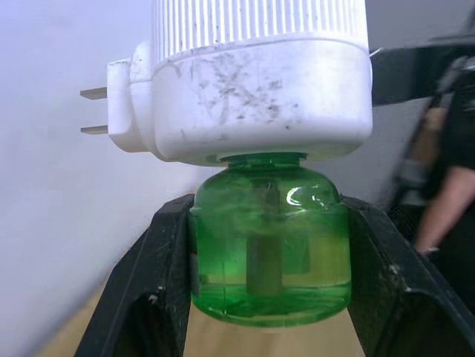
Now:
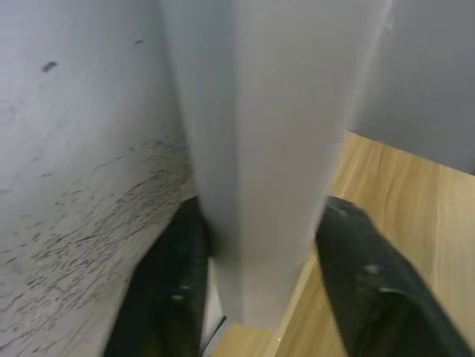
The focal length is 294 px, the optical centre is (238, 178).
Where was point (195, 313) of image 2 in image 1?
on the gripper
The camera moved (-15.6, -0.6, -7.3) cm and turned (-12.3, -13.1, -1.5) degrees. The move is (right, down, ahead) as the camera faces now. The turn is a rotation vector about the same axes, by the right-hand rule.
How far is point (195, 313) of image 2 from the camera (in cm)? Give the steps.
Same point in image 1: it moves with the camera, so can't triangulate
Depth ~ 6.3 cm
